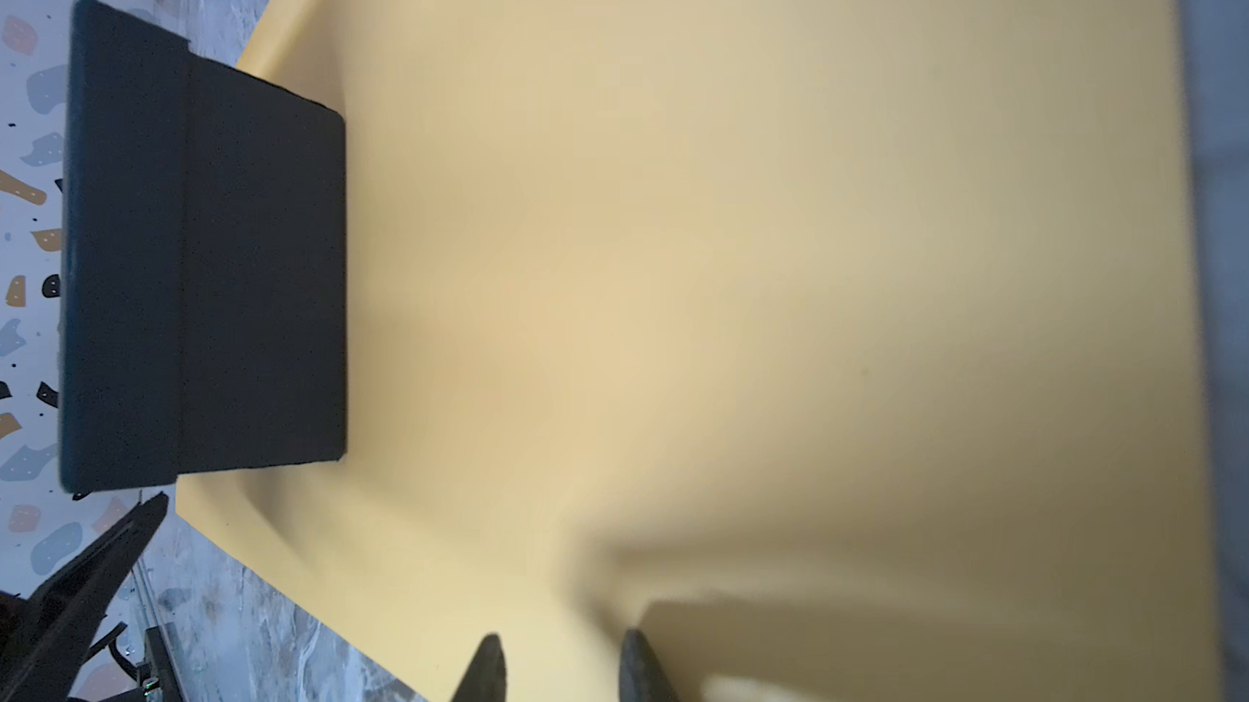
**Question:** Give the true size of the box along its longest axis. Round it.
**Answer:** 12 cm

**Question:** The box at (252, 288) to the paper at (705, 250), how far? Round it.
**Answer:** 15 cm

